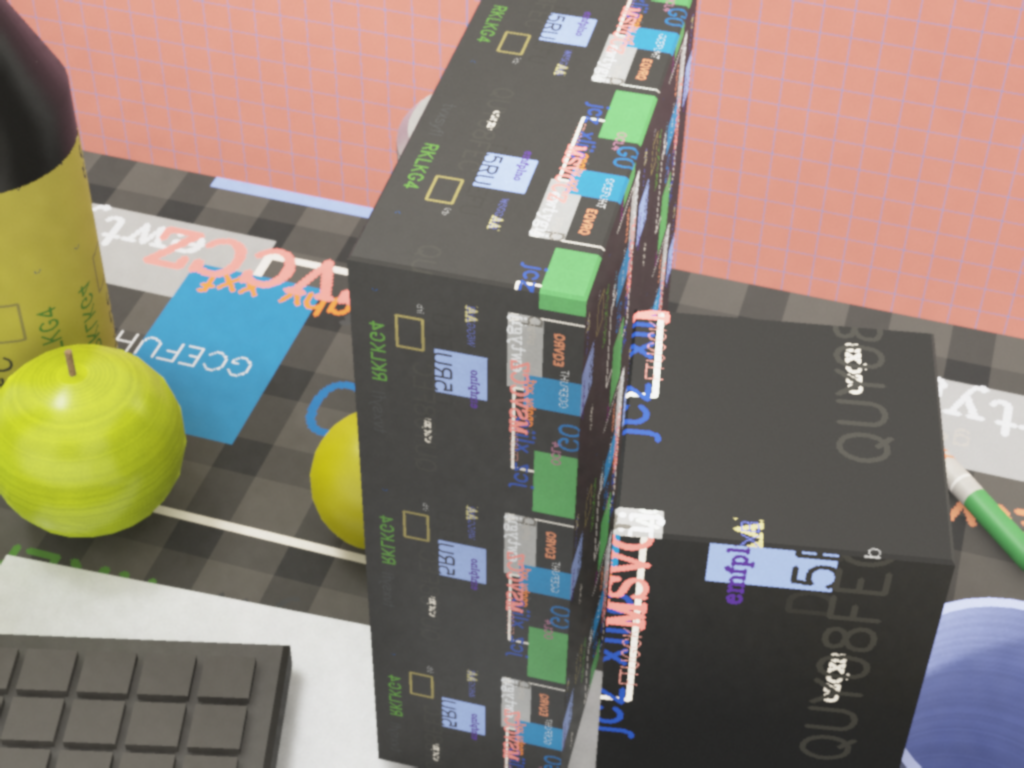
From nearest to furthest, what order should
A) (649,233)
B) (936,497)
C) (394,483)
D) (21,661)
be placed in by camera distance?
(936,497)
(394,483)
(649,233)
(21,661)

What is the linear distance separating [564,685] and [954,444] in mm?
227

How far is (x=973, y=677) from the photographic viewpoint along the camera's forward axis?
506 millimetres

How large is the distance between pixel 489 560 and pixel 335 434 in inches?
5.41

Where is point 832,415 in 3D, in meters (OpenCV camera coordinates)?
(0.070, 0.007, 0.394)

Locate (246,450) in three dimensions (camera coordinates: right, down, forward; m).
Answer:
(-0.098, 0.025, 0.664)

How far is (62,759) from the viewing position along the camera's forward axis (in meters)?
0.54

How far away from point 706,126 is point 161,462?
40.6cm

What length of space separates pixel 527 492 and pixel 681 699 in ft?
0.27

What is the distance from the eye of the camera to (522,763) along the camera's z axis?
0.55 m

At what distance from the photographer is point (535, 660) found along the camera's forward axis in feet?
1.67

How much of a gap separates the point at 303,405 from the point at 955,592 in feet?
0.82

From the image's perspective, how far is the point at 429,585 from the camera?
0.50 meters

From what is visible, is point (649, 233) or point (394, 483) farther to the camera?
point (649, 233)

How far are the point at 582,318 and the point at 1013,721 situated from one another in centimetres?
19.4

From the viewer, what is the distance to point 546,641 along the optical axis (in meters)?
0.50

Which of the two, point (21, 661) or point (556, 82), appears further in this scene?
point (21, 661)

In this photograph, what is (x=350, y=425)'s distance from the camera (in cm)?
60.7

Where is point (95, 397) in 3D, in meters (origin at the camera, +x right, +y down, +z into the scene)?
(-0.138, 0.004, 0.594)

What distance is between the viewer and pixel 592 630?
559mm

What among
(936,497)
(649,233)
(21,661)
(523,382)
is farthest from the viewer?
(21,661)

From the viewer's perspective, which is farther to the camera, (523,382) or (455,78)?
(455,78)

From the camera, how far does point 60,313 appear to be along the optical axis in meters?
0.63
